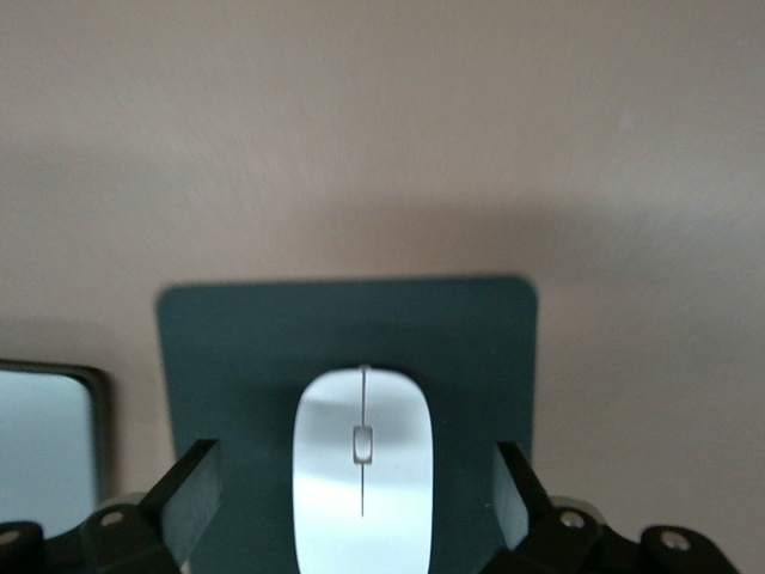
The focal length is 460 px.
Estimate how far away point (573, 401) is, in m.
0.21
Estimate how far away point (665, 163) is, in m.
0.19
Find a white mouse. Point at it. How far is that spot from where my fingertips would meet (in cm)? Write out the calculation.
Where the fingertips would meet: pixel (357, 467), depth ~ 16.4 cm
White mouse: pixel (362, 445), depth ~ 19.5 cm
Ahead = object depth - fingertip depth = 19.5 - 16.4 = 3.1 cm
Right of the fingertips ~ 0.0 cm
Down from the fingertips ~ 0.2 cm
Straight-line distance = sqrt(ahead**2 + right**2 + down**2) = sqrt(3.1**2 + 0.0**2 + 0.2**2) = 3.1 cm
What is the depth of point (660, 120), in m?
0.18
